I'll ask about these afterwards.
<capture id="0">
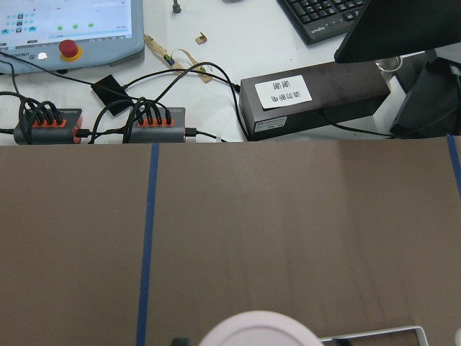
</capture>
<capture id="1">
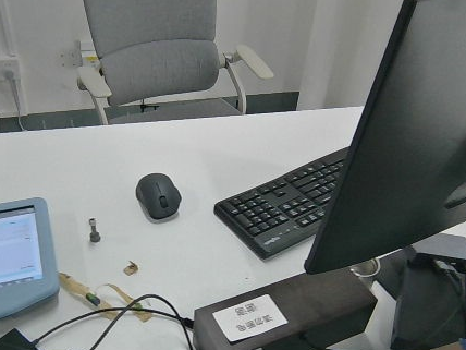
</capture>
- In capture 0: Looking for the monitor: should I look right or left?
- Left
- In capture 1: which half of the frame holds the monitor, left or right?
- Right
